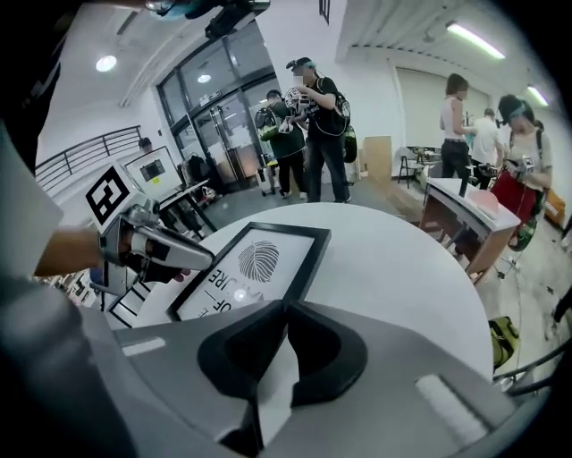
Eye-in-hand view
Q: What is the direct line distance between the surface at (x=360, y=119) and the surface at (x=274, y=115)? Use metres. A rough figure will do.
A: 1.9 m.
Q: How do the surface at (x=382, y=158) and the surface at (x=230, y=144) compare, which is closer to the camera?
A: The surface at (x=382, y=158).
Q: What depth would a depth sensor at the camera report for the surface at (x=202, y=201)? Use metres. A rough figure will do.
A: 3.6 m.
Q: For this image, determine the depth of the surface at (x=259, y=173). Use metres. A rough figure will do.
A: 2.4 m.
